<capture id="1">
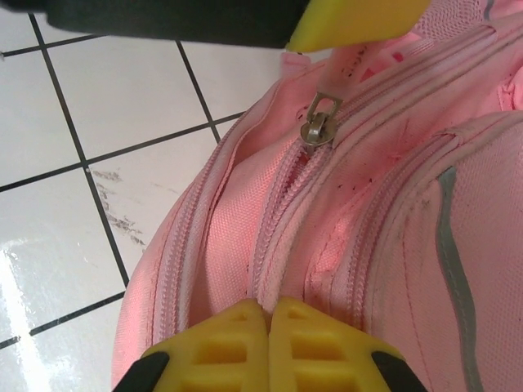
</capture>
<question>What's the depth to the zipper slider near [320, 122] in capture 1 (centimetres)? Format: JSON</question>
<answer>{"estimate_cm": 10.2}</answer>
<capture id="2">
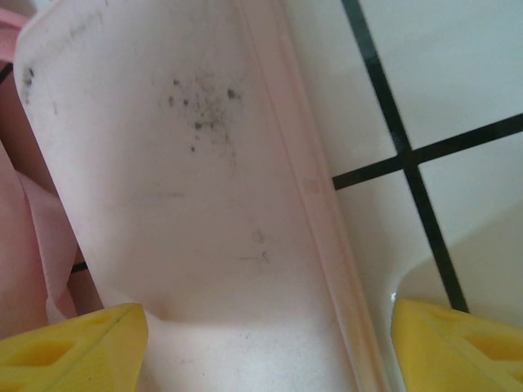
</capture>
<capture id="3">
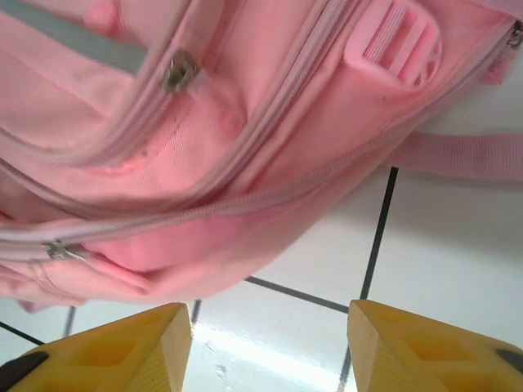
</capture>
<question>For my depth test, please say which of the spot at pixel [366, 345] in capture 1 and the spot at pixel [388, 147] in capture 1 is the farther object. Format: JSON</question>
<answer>{"estimate": "spot at pixel [388, 147] in capture 1"}</answer>
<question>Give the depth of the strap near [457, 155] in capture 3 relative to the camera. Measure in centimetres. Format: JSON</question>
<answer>{"estimate_cm": 17.2}</answer>
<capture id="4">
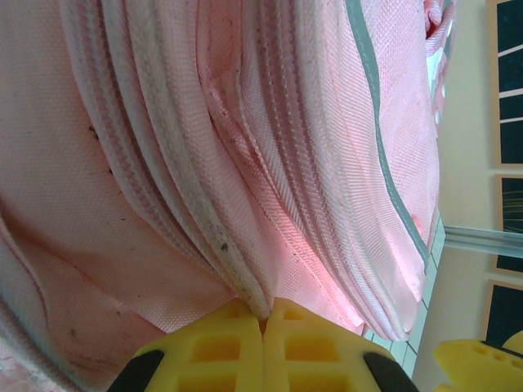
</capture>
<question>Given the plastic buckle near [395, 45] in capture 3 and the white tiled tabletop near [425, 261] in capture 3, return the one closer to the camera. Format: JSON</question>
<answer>{"estimate": "plastic buckle"}</answer>
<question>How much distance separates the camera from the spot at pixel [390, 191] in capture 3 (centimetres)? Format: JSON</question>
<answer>{"estimate_cm": 18.4}</answer>
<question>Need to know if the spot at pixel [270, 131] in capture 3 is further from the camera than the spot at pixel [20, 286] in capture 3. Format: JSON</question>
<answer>{"estimate": false}</answer>
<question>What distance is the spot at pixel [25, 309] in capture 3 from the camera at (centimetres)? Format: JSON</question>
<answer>{"estimate_cm": 25.5}</answer>
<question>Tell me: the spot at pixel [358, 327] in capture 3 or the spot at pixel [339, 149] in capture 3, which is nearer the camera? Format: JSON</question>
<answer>{"estimate": "spot at pixel [358, 327] in capture 3"}</answer>
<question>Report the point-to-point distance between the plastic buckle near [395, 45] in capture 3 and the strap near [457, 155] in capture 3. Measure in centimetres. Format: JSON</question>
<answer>{"estimate_cm": 7.8}</answer>
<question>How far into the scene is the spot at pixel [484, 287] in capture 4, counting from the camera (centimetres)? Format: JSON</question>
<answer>{"estimate_cm": 74.2}</answer>
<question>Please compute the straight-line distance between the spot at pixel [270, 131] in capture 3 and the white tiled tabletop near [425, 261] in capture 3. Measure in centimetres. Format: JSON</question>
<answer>{"estimate_cm": 11.4}</answer>
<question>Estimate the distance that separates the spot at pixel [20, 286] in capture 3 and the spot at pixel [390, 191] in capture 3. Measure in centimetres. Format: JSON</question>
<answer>{"estimate_cm": 20.4}</answer>
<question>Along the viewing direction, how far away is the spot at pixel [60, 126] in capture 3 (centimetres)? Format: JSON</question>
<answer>{"estimate_cm": 14.5}</answer>
